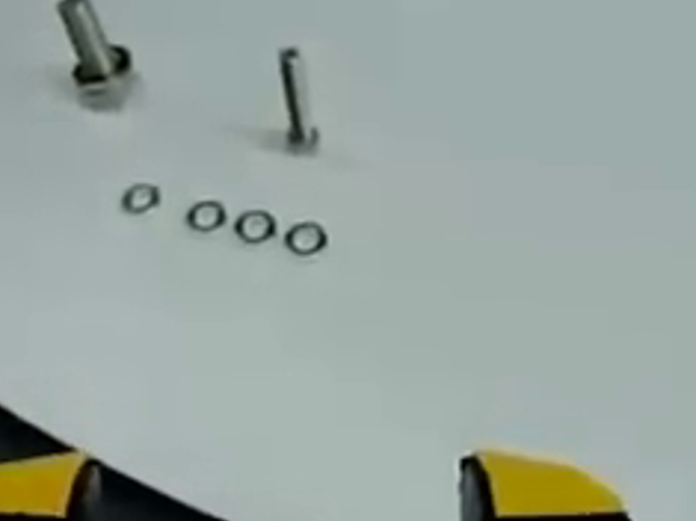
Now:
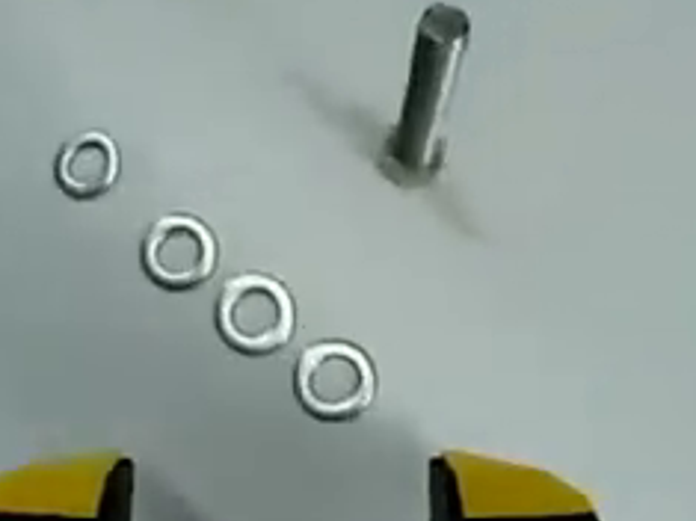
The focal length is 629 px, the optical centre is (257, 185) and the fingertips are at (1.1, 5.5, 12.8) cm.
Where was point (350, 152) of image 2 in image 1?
[269, 150]
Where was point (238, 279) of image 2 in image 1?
[237, 213]
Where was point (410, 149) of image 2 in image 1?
[299, 133]
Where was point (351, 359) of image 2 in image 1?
[304, 228]
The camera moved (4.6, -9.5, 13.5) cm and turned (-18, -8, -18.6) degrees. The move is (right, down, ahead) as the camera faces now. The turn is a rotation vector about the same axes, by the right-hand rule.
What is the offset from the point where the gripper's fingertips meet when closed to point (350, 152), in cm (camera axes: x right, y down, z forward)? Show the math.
Same point in image 1: (269, 150)
Lens distortion: small
Without the rotation = (269, 150) rotated by (18, 8, 18.6) degrees = (406, -36)
Parallax in y = -36 - 152 = -188 px
Pixels from centre = -36 - 185 = -221 px
Depth = (focal length * move down - pixels from centre * move ahead) / parallax = (629 * (-9.5) - (-221) * 13.5) / (-188) = (-5975.5 - (-2983.5)) / (-188) = -2992 / (-188) = 15.9 cm
Right of the camera = (x - centre x) * depth / focal length = (350 - 257) * 15.9 / 629 = 2.4 cm
Down from the camera = (y - centre y) * depth / focal length = (152 - 185) * 15.9 / 629 = -0.8 cm
Offset = (right, down, depth) - fingertips = (2.4, -0.8, 15.9) - (1.1, 5.5, 12.8) = (1.3, -6.3, 3.1) cm
Would the fingertips close on that exact spot? no
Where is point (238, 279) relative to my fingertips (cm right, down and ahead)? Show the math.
Same point in image 1: (237, 213)
Lens distortion: small
Without the rotation = (237, 213) rotated by (18, 8, 18.6) degrees = (350, 20)
Parallax in y = 20 - 279 = -259 px
Pixels from centre = 20 - 185 = -165 px
Depth = (focal length * move down - pixels from centre * move ahead) / parallax = (629 * (-9.5) - (-165) * 13.5) / (-259) = (-5975.5 - (-2227.5)) / (-259) = -3748 / (-259) = 14.5 cm
Right of the camera = (x - centre x) * depth / focal length = (238 - 257) * 14.5 / 629 = -0.4 cm
Down from the camera = (y - centre y) * depth / focal length = (279 - 185) * 14.5 / 629 = 2.2 cm
Offset = (right, down, depth) - fingertips = (-0.4, 2.2, 14.5) - (1.1, 5.5, 12.8) = (-1.5, -3.3, 1.7) cm
Would the fingertips close on that exact spot? no
